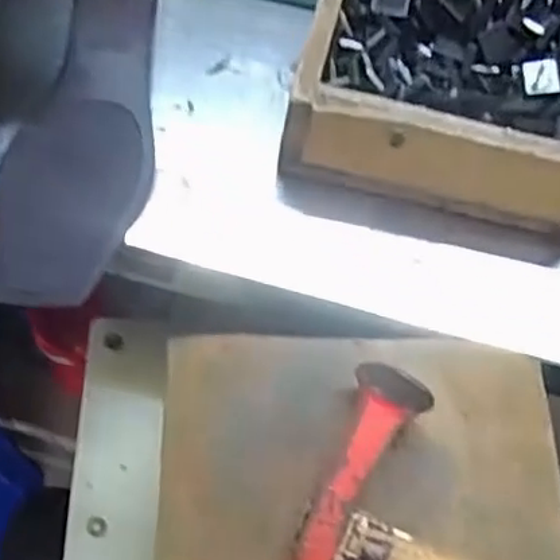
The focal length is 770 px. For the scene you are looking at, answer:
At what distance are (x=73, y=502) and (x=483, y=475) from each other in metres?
0.258

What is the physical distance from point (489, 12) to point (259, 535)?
321 mm

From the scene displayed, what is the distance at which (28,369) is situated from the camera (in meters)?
0.968

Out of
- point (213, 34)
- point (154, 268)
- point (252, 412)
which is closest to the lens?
point (252, 412)

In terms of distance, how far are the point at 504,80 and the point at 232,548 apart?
302 mm

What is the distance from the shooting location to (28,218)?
42.6 cm

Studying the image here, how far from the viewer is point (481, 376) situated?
37.9 cm

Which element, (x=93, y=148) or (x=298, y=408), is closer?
(x=298, y=408)

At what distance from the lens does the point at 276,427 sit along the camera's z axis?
0.360 m

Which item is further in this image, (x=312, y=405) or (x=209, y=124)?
(x=209, y=124)

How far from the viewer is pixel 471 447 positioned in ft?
1.182

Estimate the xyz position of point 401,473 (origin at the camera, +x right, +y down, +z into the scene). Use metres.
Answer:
(0.055, 0.089, 0.354)

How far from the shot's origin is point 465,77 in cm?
46.1

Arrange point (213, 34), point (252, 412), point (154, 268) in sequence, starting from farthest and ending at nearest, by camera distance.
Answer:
point (213, 34), point (154, 268), point (252, 412)

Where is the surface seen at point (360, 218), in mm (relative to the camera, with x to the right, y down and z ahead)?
(46, -35, 468)

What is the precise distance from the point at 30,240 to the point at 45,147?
0.057 m

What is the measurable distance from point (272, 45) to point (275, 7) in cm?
3.1

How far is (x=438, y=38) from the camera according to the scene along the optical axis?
46.9 centimetres

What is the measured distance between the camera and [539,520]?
35.0 cm

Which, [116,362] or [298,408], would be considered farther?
[116,362]

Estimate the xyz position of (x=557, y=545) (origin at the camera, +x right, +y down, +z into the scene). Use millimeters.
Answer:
(124, 120, 350)

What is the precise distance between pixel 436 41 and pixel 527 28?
0.049 metres

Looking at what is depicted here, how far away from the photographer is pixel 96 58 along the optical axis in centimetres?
46.3
